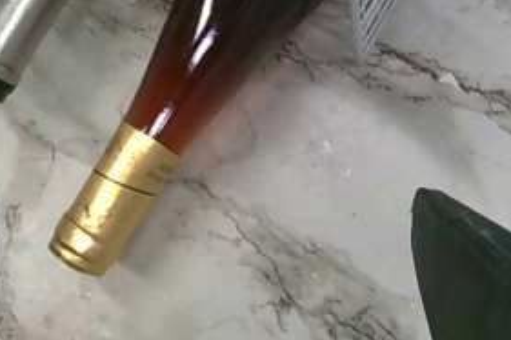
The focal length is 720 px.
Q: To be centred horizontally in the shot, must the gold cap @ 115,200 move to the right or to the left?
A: right
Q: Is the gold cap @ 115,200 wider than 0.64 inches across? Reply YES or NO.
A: YES
